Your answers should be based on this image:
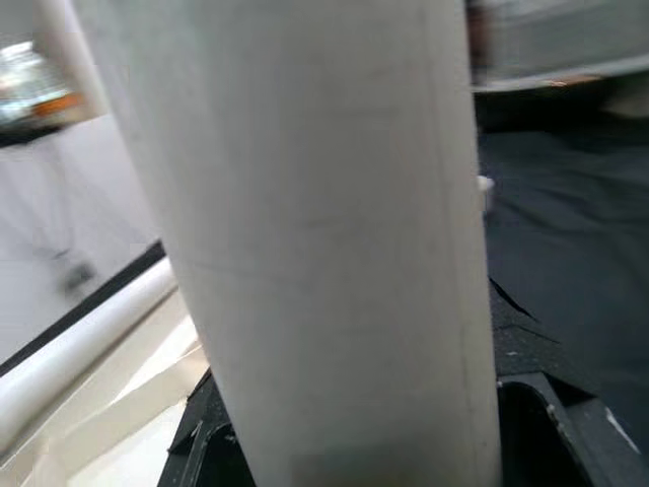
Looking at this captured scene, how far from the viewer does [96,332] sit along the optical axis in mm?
361

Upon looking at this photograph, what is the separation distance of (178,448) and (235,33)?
6.0cm

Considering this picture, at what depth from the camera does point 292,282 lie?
0.169ft

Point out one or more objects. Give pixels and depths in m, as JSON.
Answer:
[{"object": "tube", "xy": [325, 233], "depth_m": 0.049}]

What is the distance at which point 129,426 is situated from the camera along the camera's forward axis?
296 mm

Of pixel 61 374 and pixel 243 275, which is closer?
pixel 243 275

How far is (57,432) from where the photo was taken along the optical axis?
284mm

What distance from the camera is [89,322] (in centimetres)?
36.0

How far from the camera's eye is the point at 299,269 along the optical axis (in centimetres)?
5.1

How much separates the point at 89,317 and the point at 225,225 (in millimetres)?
378

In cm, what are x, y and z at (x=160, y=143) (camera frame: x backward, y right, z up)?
(-4.9, -1.9, 1.1)

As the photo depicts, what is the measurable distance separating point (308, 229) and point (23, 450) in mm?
331

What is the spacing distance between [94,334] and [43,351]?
0.132ft

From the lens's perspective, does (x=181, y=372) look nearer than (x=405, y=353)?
No

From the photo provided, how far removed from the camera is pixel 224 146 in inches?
1.82

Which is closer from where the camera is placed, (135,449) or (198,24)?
(198,24)

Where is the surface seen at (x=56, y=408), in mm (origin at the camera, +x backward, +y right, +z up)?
(-312, -203, -129)

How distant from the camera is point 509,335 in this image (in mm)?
70
